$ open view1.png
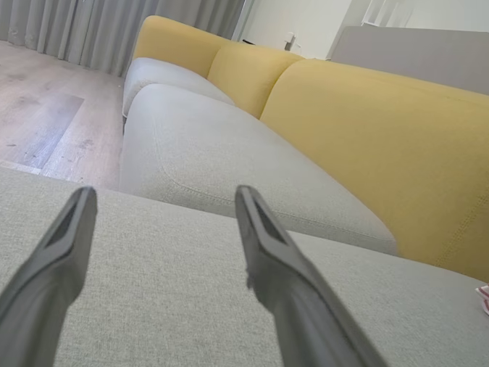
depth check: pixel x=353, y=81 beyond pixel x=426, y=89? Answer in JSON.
{"estimate": true}

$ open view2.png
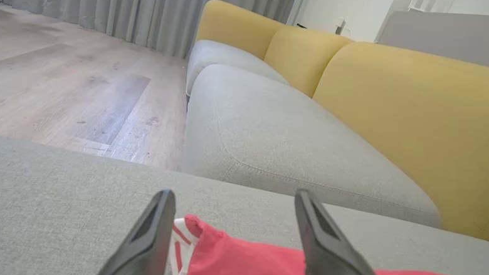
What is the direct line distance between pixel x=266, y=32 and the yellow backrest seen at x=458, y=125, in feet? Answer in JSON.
{"estimate_ft": 7.0}

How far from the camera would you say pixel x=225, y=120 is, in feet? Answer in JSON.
{"estimate_ft": 2.4}

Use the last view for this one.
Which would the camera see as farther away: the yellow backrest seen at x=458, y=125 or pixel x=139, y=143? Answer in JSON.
{"estimate": "pixel x=139, y=143"}

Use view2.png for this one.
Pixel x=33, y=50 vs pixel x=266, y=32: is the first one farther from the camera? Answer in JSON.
{"estimate": false}

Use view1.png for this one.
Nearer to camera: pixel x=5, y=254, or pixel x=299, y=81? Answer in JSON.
{"estimate": "pixel x=5, y=254"}

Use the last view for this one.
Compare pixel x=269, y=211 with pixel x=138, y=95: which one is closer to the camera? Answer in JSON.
{"estimate": "pixel x=269, y=211"}

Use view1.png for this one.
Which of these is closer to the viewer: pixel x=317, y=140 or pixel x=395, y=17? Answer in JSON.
{"estimate": "pixel x=317, y=140"}

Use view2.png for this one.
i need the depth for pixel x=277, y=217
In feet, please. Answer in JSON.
{"estimate_ft": 1.1}

